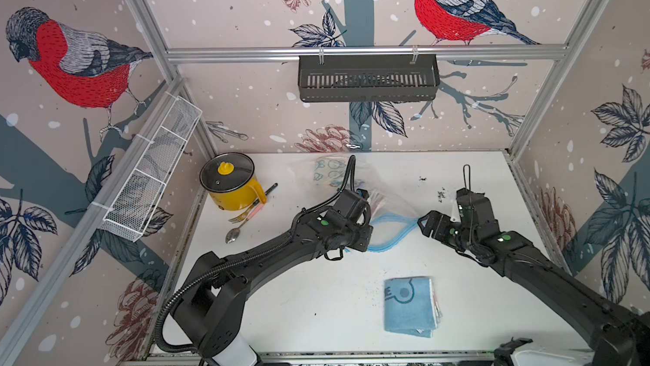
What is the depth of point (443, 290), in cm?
88.7
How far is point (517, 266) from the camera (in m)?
0.557
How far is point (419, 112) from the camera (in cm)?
114.9
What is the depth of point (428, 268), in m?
0.929
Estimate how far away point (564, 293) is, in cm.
48.6
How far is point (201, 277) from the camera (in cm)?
43.0
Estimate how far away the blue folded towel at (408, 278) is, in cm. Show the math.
Physical size ≈ 12.9 cm
Edges: (384, 279), (431, 278)
Size in the image = √((431 − 384)² + (279 − 278)²) = 47 px
Focal length ≈ 320 px
Depth = focal length × physical size / size in the image = 320 × 12.9 / 47 = 87.8 cm
